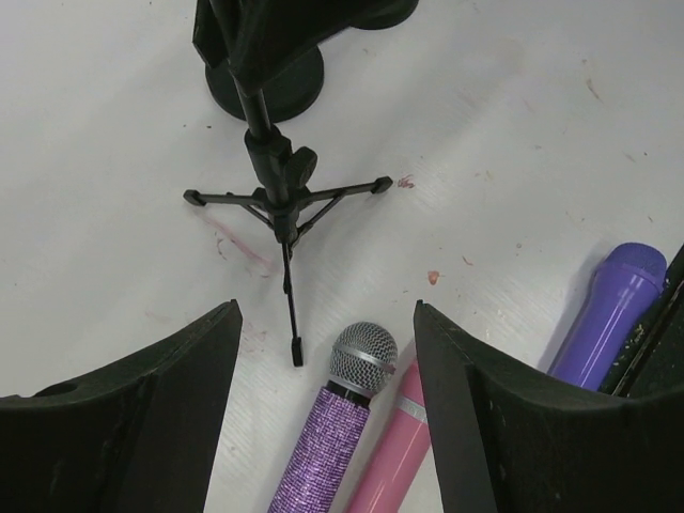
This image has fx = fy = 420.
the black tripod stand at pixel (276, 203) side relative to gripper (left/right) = left
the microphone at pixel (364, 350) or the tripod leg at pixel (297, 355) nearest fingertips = microphone
